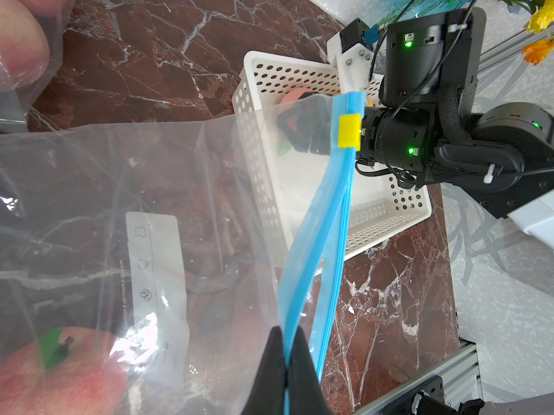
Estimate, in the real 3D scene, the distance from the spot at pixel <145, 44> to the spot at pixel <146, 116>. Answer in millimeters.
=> around 87 millimeters
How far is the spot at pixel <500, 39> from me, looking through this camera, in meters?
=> around 0.584 meters
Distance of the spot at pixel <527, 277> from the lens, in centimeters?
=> around 54.7 centimeters
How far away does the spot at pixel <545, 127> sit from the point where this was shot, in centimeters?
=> around 16.4 centimeters
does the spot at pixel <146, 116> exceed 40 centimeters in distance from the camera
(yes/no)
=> no
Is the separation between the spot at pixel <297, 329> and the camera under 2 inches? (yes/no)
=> no
